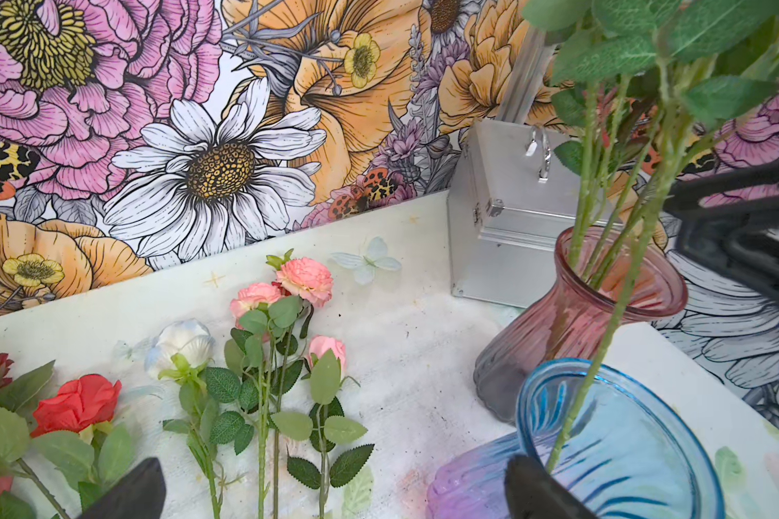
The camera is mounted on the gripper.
What is the lateral distance, with direction, from the gripper tips to the blue vase at (634, 464) in centimetres?
17.9 cm right
Could you tell me how far to the left or right the red rose at (83, 404) is from the fingers in centimetres?
26.8 cm left
How far off are the gripper fingertips from the pink vase at (558, 328) in centimetres?
31.6 cm
If I'm looking through this camera, how far away is the red rose at (83, 404) in centimetres?
36.4 cm
Along the approach direction, how far is the blue vase at (634, 464) past the fingertips in centimetres?
7.9 cm
